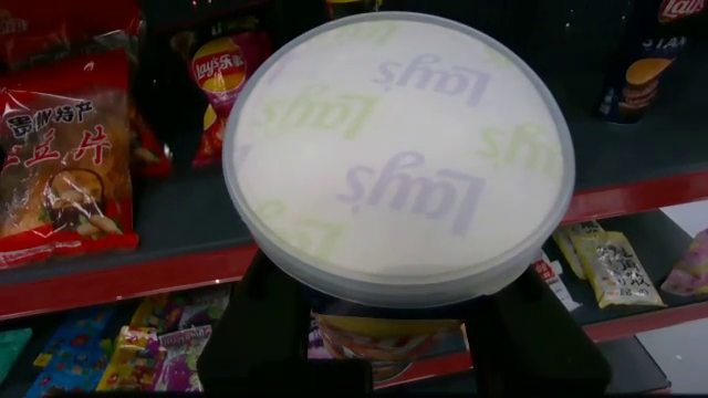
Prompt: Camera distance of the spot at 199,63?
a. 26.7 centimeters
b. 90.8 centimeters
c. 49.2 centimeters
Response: c

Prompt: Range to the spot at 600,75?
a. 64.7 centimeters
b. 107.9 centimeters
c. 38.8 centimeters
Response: a

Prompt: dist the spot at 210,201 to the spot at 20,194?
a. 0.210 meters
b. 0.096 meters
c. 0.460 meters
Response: a

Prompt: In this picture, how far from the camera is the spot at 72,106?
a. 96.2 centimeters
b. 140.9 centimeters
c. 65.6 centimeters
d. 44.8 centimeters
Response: d

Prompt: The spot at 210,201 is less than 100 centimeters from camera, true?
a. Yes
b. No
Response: a

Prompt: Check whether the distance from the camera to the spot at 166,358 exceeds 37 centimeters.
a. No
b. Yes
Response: b

